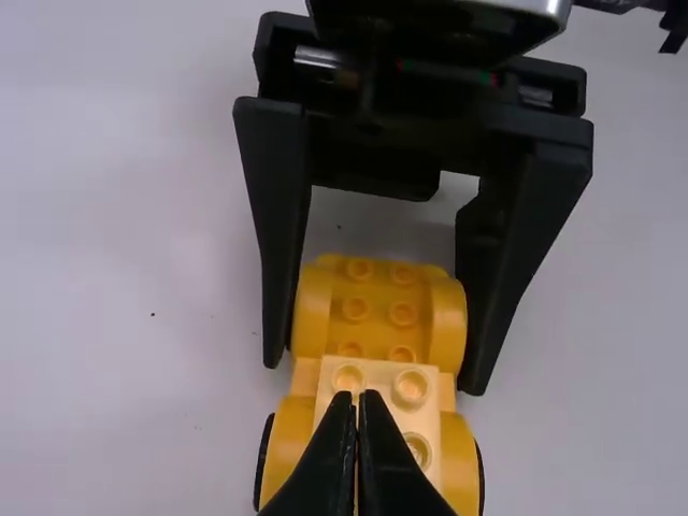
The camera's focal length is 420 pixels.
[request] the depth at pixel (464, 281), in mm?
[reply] The range from the camera to pixel (464, 281) is 151 mm.
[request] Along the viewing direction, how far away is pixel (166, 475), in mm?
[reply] Seen from the camera, pixel (166, 475) lies at a depth of 130 mm.
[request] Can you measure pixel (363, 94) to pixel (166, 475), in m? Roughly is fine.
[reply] Pixel (363, 94) and pixel (166, 475) are 0.13 m apart.
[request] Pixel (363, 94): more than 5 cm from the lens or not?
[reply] Yes.
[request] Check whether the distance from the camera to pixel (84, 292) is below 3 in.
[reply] No.
